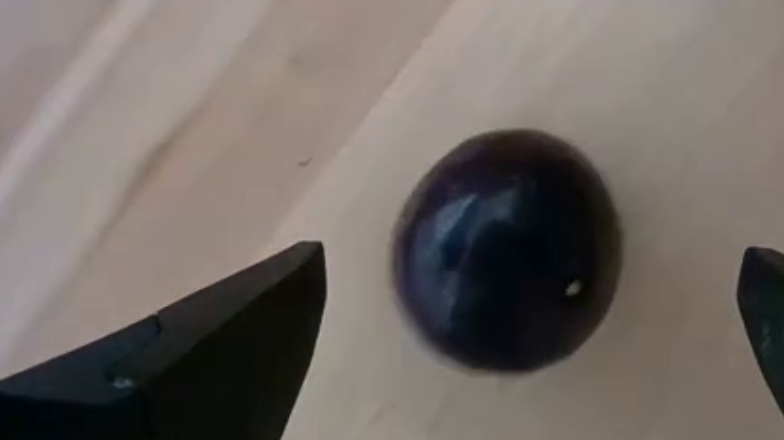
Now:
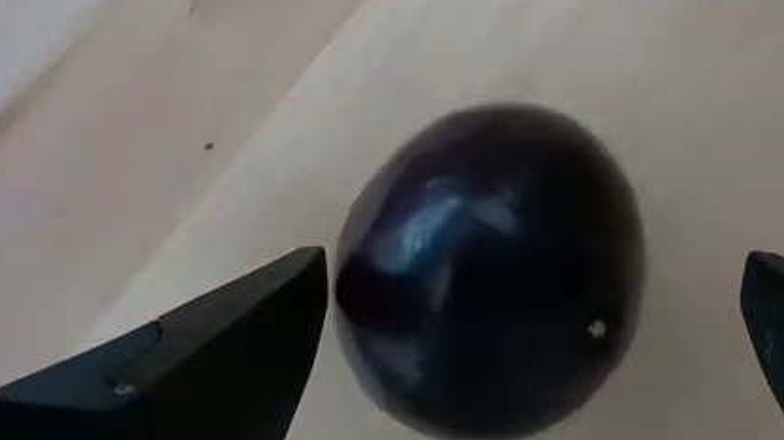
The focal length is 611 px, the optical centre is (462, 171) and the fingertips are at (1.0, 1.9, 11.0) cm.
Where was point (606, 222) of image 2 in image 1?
[585, 215]
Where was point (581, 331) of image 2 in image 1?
[562, 291]
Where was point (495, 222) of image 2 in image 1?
[500, 216]
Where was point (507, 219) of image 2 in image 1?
[508, 214]
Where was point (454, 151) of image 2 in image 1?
[465, 168]
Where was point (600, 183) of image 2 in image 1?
[580, 188]
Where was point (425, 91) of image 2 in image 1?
[461, 118]
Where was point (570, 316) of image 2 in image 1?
[553, 280]
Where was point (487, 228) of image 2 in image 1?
[494, 220]
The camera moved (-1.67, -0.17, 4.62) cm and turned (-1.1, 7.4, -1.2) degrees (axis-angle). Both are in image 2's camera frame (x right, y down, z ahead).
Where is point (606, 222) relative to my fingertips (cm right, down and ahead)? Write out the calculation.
Same point in image 1: (585, 215)
Lens distortion: small
Corrected for the turn = (585, 215) rotated by (1.1, -7.4, 1.2) degrees = (504, 204)
Shift in x = 504 - 606 = -102 px
Pixels from centre = 504 - 462 = 42 px
Depth = (focal length * move right - pixels from centre * move ahead) / shift = (611 * (-1.67) - 42 * 4.62) / (-102) = (-1020.37 - 194.04) / (-102) = -1214.41 / (-102) = 11.9 cm
Right of the camera = (x - centre x) * depth / focal length = (606 - 462) * 11.9 / 611 = 2.8 cm
Down from the camera = (y - centre y) * depth / focal length = (222 - 171) * 11.9 / 611 = 1.0 cm
From the fingertips = (right, down, depth) - fingertips = (2.8, 1.0, 11.9) - (1.0, 1.9, 11.0) = (1.8, -0.9, 0.9) cm
Between the fingers? maybe
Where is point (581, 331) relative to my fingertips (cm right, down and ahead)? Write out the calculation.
Same point in image 1: (562, 291)
Lens distortion: small
Corrected for the turn = (562, 291) rotated by (1.1, -7.4, 1.2) degrees = (480, 279)
Shift in x = 480 - 581 = -101 px
Pixels from centre = 480 - 462 = 18 px
Depth = (focal length * move right - pixels from centre * move ahead) / shift = (611 * (-1.67) - 18 * 4.62) / (-101) = (-1020.37 - 83.16) / (-101) = -1103.53 / (-101) = 10.9 cm
Right of the camera = (x - centre x) * depth / focal length = (581 - 462) * 10.9 / 611 = 2.1 cm
Down from the camera = (y - centre y) * depth / focal length = (331 - 171) * 10.9 / 611 = 2.9 cm
From the fingertips = (right, down, depth) - fingertips = (2.1, 2.9, 10.9) - (1.0, 1.9, 11.0) = (1.1, 1.0, -0.1) cm
Between the fingers? yes
